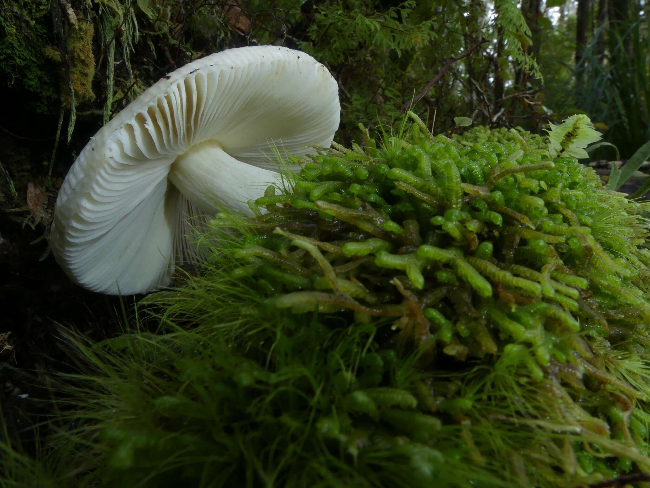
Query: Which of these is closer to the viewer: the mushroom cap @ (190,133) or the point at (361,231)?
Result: The point at (361,231).
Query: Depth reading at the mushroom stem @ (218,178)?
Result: About 130 millimetres.
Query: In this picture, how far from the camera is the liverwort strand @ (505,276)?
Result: About 75 millimetres.
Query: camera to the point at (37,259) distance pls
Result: About 131 millimetres.
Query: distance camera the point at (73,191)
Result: About 99 millimetres.
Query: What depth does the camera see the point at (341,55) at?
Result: About 188 millimetres.
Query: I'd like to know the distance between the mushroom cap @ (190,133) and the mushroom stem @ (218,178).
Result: About 15 millimetres.
